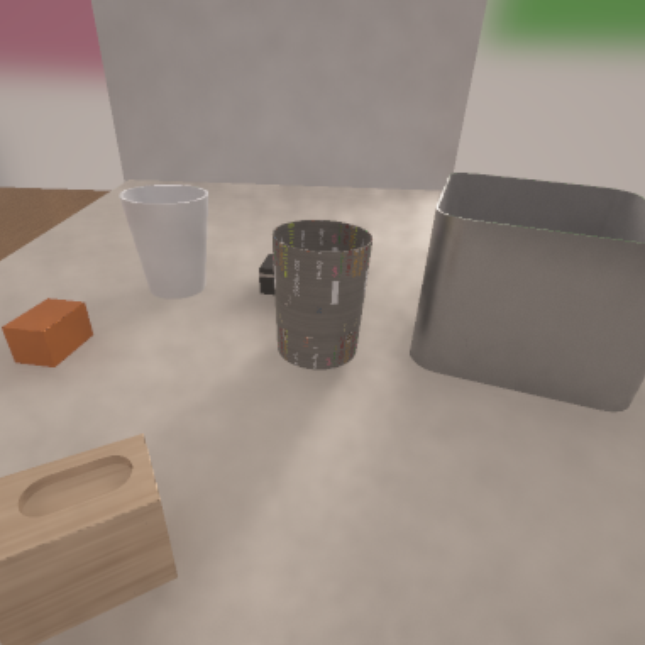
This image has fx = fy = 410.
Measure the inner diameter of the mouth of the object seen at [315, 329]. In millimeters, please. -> About 82 mm
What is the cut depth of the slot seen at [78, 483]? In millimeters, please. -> About 6 mm
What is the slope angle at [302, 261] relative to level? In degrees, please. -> About 88°
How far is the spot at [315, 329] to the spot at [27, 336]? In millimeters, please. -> About 234 mm
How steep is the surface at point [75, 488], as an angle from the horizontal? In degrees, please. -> About 0°
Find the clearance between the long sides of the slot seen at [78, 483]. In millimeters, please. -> About 22 mm
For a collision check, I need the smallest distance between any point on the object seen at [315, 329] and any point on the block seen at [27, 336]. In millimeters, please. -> About 175 mm
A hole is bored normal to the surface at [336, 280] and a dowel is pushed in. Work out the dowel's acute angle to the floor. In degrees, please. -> About 2°
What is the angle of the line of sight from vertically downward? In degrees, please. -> About 60°
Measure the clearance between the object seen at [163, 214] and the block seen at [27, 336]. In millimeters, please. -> About 85 mm
